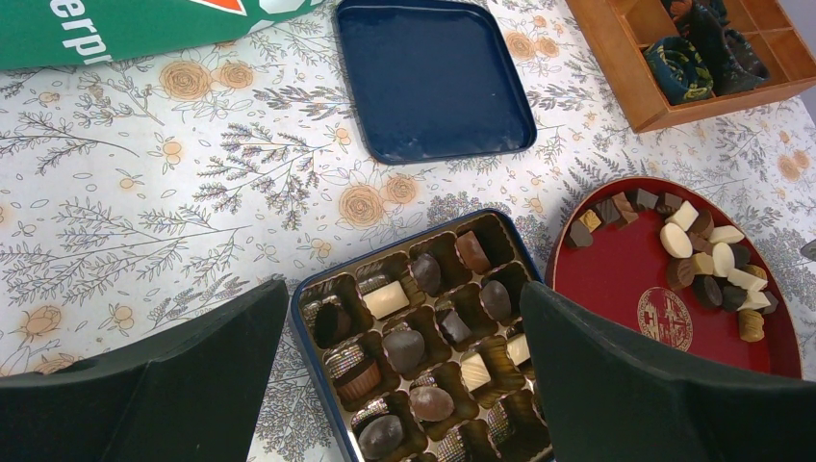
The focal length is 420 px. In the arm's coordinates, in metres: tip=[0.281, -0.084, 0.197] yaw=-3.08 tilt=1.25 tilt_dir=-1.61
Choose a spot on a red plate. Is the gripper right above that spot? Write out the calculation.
Red plate: at (607, 274)
Going straight down, the gripper lands at: (340, 339)
Error right in the image ≈ 0.265 m
Error up in the image ≈ 0.076 m
Image right, in the arm's axes = (cos(yaw), sin(yaw)) = (cos(-3.08), sin(-3.08)) = (-0.998, -0.062)
Image up, in the arm's axes = (-sin(yaw), cos(yaw)) = (0.062, -0.998)
Move = error right × image right + error up × image up = 0.265 × (-0.998, -0.062) + 0.076 × (0.062, -0.998) = (-0.260, -0.092) m
Target = tip + move = (0.281, -0.084) + (-0.260, -0.092) = (0.021, -0.176) m
Distance to move = √((-0.260)² + (-0.092)²) = 0.276 m
Lined up (within 0.02 m)? 0.276 ≥ 0.02, so no
